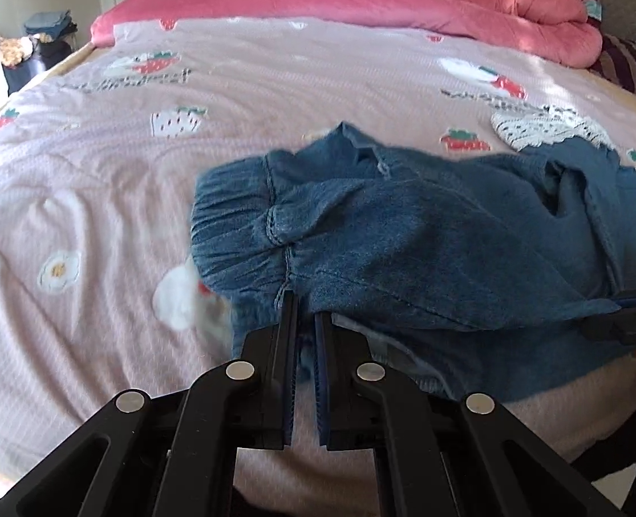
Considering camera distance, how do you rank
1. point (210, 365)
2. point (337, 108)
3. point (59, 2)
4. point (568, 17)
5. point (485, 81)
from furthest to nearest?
point (59, 2) → point (568, 17) → point (485, 81) → point (337, 108) → point (210, 365)

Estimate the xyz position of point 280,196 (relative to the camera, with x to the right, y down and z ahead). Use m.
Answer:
(-0.017, -0.029, 0.159)

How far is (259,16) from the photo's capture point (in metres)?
0.642

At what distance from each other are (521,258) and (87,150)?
0.367m

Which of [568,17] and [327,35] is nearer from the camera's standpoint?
[327,35]

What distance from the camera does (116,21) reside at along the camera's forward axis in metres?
0.636

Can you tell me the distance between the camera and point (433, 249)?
0.138 metres

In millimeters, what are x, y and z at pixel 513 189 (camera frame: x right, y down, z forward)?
(131, -43, 205)

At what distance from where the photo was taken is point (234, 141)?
308mm

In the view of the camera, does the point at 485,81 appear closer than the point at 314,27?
Yes

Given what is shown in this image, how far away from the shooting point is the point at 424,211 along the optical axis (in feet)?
0.458

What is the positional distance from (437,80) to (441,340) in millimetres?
445

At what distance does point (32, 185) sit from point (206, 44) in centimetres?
45.6

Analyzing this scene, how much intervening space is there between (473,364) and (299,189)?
0.117 metres

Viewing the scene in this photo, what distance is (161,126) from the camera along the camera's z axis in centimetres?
32.0

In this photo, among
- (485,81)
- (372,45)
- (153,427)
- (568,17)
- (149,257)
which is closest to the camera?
(153,427)

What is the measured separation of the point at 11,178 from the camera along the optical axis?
23.8 cm

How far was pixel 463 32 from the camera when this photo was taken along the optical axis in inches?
26.83

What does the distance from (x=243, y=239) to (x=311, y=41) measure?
0.554 metres

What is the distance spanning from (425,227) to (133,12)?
93.5 cm

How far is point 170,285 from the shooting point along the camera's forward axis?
0.614 ft

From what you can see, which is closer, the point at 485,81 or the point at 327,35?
the point at 485,81

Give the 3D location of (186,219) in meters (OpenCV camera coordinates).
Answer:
(-0.087, -0.025, 0.220)
